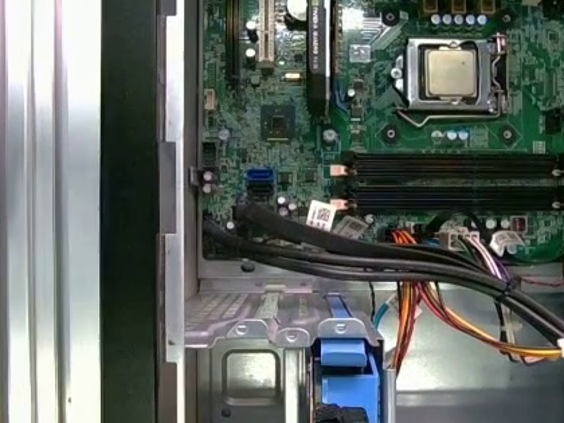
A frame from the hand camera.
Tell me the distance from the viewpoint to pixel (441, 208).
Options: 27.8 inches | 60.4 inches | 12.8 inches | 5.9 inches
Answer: 12.8 inches
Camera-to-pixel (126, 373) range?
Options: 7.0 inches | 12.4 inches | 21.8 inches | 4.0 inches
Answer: 7.0 inches
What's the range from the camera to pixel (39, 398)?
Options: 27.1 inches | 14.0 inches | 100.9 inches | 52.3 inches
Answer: 14.0 inches
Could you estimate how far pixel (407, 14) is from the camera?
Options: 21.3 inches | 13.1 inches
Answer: 13.1 inches
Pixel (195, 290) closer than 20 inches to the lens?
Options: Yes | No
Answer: Yes
